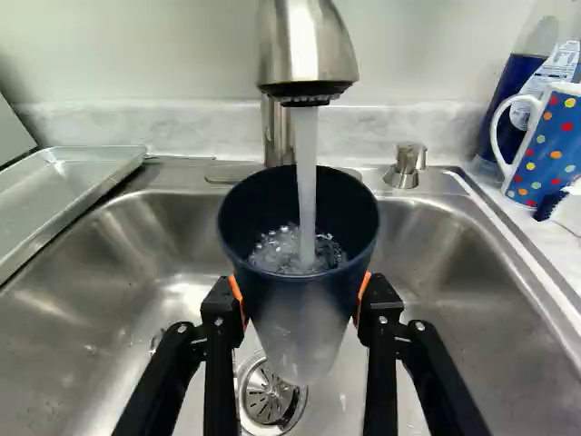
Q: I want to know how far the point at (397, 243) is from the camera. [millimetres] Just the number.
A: 356
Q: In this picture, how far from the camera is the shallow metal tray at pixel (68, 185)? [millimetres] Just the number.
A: 345
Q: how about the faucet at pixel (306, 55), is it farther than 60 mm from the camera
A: Yes.
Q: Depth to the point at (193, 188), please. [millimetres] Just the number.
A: 346
